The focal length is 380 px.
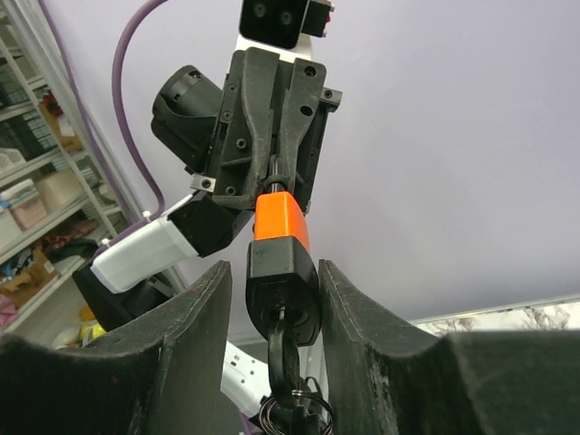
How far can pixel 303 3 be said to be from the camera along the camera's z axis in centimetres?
24.4

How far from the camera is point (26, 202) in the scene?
212.4 cm

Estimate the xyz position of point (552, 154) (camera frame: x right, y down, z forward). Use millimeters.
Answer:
(425, -103, 603)

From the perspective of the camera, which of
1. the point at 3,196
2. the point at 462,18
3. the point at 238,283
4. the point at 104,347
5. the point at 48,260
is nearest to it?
the point at 104,347

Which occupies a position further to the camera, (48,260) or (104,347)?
(48,260)

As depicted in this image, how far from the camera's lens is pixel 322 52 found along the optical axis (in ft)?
1.90

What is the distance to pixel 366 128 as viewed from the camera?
0.62 m

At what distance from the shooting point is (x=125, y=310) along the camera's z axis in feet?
1.65

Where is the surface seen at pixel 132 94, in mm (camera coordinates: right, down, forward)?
(-273, -214, 653)

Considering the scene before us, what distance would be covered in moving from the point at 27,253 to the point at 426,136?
2240mm

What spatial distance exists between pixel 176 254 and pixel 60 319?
249.3 centimetres

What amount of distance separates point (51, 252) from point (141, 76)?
87.83 inches

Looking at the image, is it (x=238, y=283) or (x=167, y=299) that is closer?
(x=167, y=299)

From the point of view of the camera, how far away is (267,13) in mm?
248

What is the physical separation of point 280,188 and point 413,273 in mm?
645

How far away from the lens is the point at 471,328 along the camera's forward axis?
68.9 cm

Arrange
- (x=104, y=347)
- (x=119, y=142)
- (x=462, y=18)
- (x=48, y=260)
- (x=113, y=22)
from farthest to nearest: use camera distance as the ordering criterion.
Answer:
(x=48, y=260) > (x=119, y=142) > (x=113, y=22) > (x=462, y=18) > (x=104, y=347)

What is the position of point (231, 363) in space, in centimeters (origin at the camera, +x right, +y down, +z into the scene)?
(-8.2, 20.6, 53.1)

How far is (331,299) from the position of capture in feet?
0.34

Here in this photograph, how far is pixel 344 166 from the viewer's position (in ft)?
2.17

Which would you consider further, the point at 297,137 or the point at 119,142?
the point at 119,142

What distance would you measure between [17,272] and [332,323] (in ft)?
7.78

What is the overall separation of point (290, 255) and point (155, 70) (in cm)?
61.5
